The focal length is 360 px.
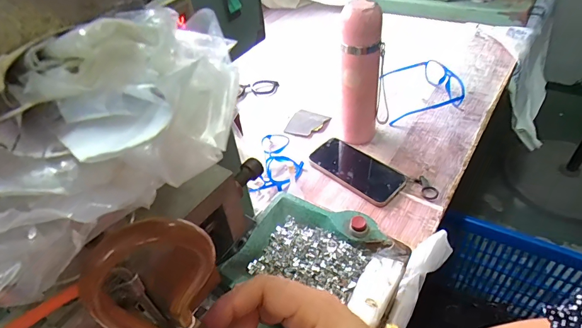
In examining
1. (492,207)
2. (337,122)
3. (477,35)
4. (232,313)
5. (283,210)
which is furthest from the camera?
(492,207)

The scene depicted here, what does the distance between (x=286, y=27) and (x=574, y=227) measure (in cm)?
129.5

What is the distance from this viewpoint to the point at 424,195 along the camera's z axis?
0.556 metres

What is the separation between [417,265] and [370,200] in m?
0.123

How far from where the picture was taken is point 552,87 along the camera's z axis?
1794 millimetres

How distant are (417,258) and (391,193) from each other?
0.394ft

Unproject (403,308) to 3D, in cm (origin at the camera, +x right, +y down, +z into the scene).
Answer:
(13.9, 17.8, 44.2)

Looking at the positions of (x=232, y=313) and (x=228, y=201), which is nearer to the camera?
(x=228, y=201)

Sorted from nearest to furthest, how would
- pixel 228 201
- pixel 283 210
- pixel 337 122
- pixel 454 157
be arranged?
pixel 228 201 → pixel 283 210 → pixel 454 157 → pixel 337 122

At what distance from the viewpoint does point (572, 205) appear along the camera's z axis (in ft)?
4.482

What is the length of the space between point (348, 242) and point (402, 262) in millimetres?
65

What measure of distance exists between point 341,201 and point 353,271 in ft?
0.563

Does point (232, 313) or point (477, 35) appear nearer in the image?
point (232, 313)

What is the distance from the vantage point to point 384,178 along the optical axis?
0.576m

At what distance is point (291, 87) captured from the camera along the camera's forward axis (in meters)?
0.755

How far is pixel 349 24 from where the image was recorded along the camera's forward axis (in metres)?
0.508

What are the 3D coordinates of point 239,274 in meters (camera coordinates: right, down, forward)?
(-0.060, 0.128, 0.415)

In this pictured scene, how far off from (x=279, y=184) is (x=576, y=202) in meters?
1.366

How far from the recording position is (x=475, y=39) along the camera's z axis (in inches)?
36.51

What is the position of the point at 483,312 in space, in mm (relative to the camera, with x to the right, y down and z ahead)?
(519, 400, 962)

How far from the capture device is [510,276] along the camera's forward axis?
958 millimetres

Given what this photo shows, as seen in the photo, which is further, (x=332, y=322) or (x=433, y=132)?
(x=433, y=132)

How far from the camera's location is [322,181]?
60.1cm
